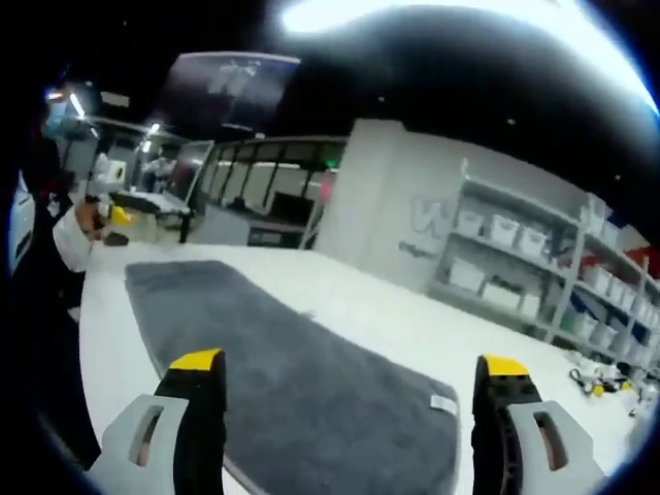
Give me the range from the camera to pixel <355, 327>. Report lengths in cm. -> About 49.7 centimetres.
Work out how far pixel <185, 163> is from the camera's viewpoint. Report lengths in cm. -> About 61.8 centimetres.
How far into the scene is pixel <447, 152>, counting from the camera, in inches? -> About 96.7 inches.
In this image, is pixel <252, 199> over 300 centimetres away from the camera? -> Yes.
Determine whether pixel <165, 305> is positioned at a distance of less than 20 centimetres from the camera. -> No.
